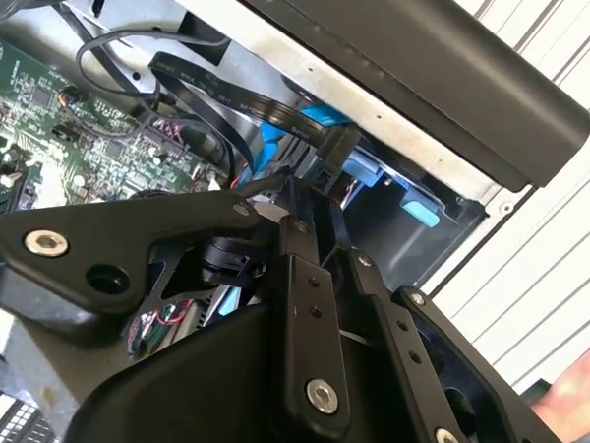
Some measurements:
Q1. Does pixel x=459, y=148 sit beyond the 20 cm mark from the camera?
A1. Nope.

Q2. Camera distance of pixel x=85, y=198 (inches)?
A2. Somewhere near 12.2 in.

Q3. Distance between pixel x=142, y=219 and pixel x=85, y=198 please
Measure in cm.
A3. About 26.0 cm.

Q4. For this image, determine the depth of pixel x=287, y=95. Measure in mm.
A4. It's roughly 197 mm from the lens.

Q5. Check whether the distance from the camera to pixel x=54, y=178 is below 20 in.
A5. Yep.

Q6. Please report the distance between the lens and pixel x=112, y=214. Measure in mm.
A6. Roughly 84 mm.

